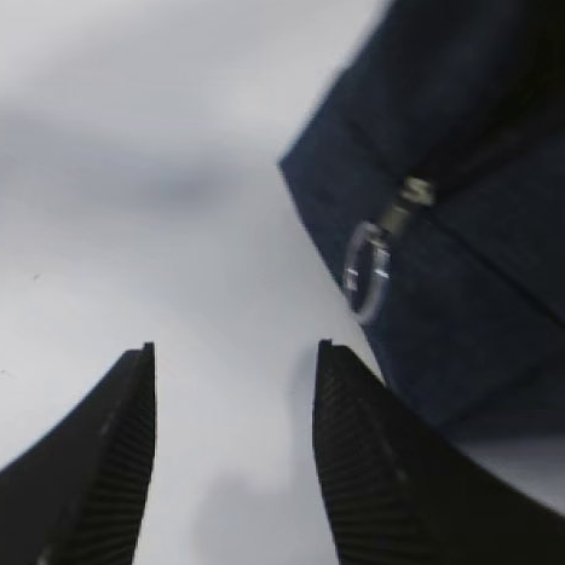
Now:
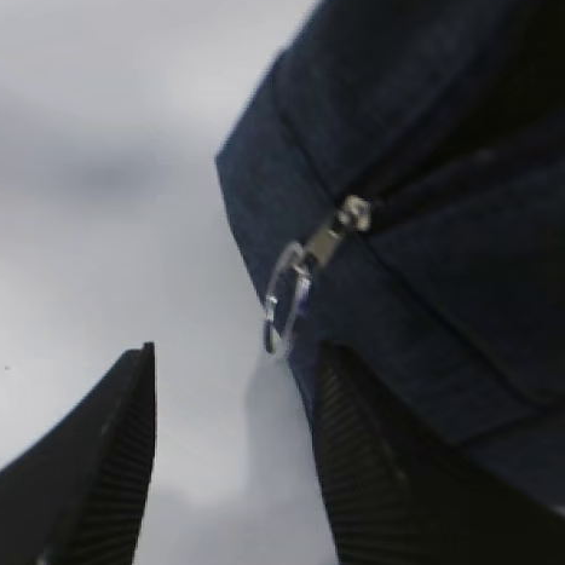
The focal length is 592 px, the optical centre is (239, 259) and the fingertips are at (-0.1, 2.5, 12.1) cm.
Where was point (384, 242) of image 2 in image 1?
[445, 212]
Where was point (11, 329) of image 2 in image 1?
[118, 319]
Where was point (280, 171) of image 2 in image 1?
[347, 166]
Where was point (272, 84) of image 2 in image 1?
[337, 98]
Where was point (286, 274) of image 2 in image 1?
[362, 248]
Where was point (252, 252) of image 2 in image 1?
[323, 235]
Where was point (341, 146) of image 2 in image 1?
[400, 140]
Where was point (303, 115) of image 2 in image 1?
[367, 120]
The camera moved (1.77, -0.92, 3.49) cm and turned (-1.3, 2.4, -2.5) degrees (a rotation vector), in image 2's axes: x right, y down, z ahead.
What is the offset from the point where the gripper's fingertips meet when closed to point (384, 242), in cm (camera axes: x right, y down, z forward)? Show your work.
In image 1: (445, 212)
Lens distortion: small
Corrected for the turn = (445, 212) rotated by (1.3, -2.4, 2.5) degrees = (420, 208)
Disparity in x = 420 - 384 = 36 px
Pixels from centre = 420 - 239 = 181 px
Depth = (focal length · move right - pixels from centre · move ahead) / disparity = (592 · 1.77 - 181 · 3.49) / 36 = (1047.84 - 631.69) / 36 = 416.15 / 36 = 11.6 cm
Right of the camera = (x - centre x) · depth / focal length = (384 - 239) · 11.6 / 592 = 2.8 cm
Down from the camera = (y - centre y) · depth / focal length = (242 - 259) · 11.6 / 592 = -0.3 cm
From the fingertips = (right, down, depth) - fingertips = (2.8, -0.3, 11.6) - (-0.1, 2.5, 12.1) = (2.9, -2.8, -0.5) cm
If I closed now, would that point be between the fingertips? no
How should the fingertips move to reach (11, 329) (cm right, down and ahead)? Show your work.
In image 1: (118, 319)
Lens distortion: small
Corrected for the turn = (118, 319) rotated by (1.3, -2.4, 2.5) degrees = (90, 300)
Disparity in x = 90 - 11 = 79 px
Pixels from centre = 90 - 239 = -149 px
Depth = (focal length · move right - pixels from centre · move ahead) / disparity = (592 · 1.77 - (-149) · 3.49) / 79 = (1047.84 - (-520.01)) / 79 = 1567.85 / 79 = 19.8 cm
Right of the camera = (x - centre x) · depth / focal length = (11 - 239) · 19.8 / 592 = -7.6 cm
Down from the camera = (y - centre y) · depth / focal length = (329 - 259) · 19.8 / 592 = 2.3 cm
From the fingertips = (right, down, depth) - fingertips = (-7.6, 2.3, 19.8) - (-0.1, 2.5, 12.1) = (-7.5, -0.2, 7.7) cm
If I closed now, would that point be between the fingertips? no
